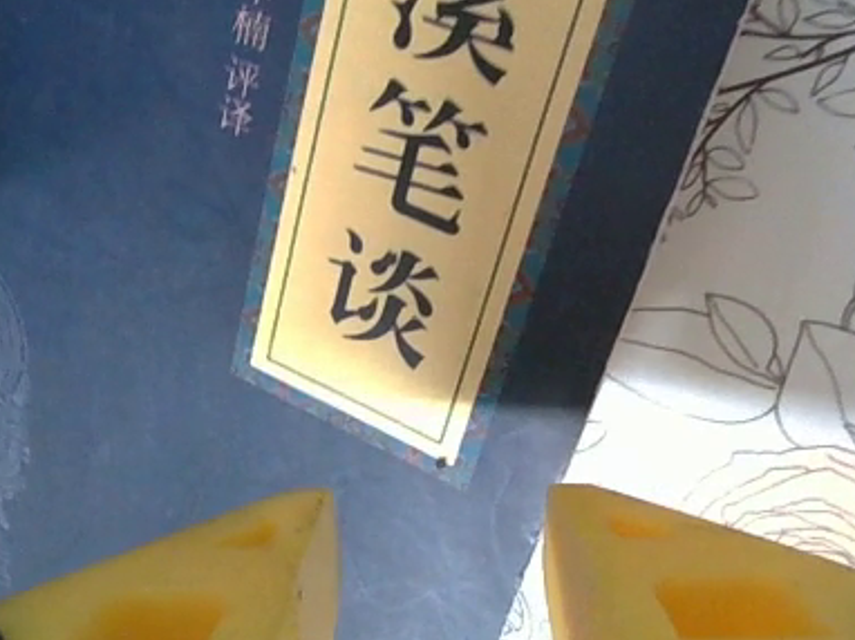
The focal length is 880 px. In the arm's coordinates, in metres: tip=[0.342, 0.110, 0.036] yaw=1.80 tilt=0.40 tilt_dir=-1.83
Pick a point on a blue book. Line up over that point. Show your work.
Blue book: at (256, 16)
Going straight down, the gripper lands at: (481, 456)
Offset right in the image ≈ -0.027 m
Offset up in the image ≈ 0.052 m
Image right, in the arm's axes = (cos(yaw), sin(yaw)) = (cos(1.80), sin(1.80)) = (-0.227, 0.974)
Image up, in the arm's axes = (-sin(yaw), cos(yaw)) = (-0.974, -0.227)
Move = offset right * image right + offset up * image up = -0.027 * (-0.227, 0.974) + 0.052 * (-0.974, -0.227) = (-0.045, -0.038) m
New position = tip + move = (0.342, 0.110) + (-0.045, -0.038) = (0.297, 0.072) m
Length of the move = sqrt((-0.045)^2 + (-0.038)^2) = 0.059 m
Lined up already (within 0.02 m)? 0.059 >= 0.02, so no
